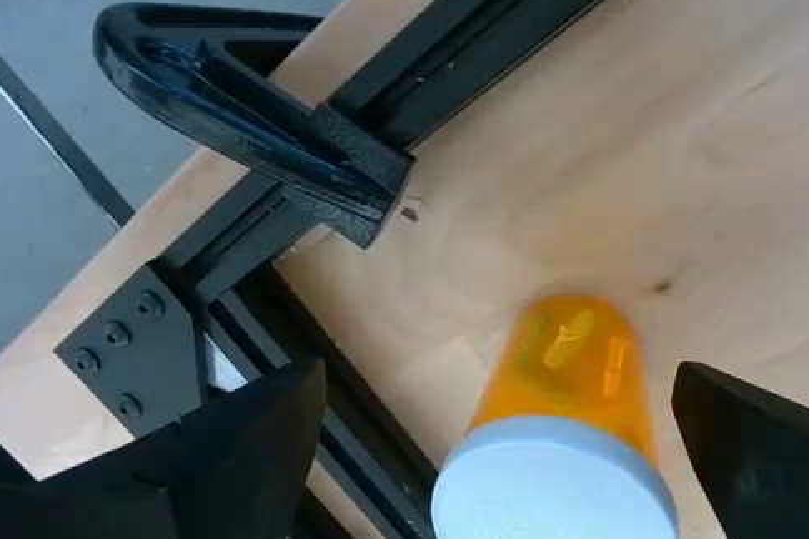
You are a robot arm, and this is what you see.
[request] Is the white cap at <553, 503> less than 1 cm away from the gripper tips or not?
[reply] No
